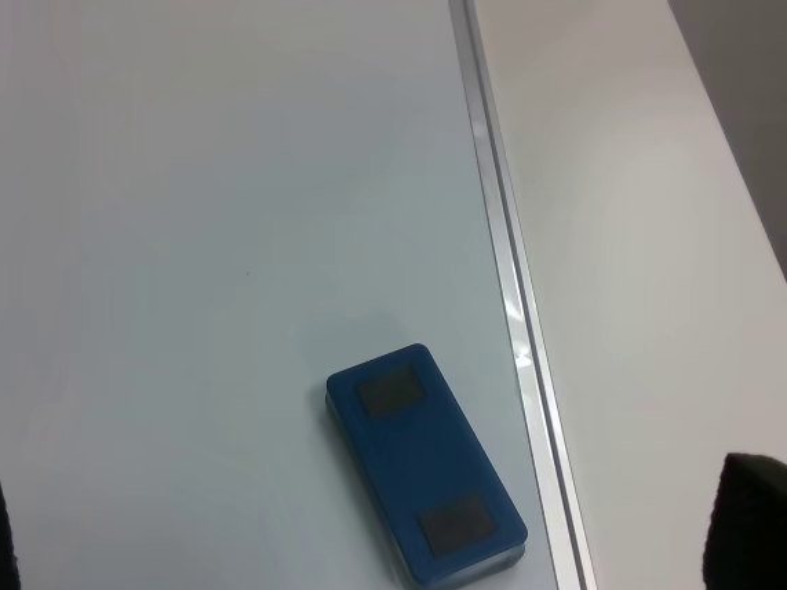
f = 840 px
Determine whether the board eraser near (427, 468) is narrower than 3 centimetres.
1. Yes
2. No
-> 2
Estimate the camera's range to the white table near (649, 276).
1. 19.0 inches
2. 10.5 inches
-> 1
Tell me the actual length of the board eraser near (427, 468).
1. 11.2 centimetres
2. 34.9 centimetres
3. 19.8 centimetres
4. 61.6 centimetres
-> 1
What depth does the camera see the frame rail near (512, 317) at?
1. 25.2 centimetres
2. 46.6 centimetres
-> 2
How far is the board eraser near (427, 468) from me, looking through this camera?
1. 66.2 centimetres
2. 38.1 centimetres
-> 2
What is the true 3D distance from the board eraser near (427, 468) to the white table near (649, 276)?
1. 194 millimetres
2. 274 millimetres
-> 1
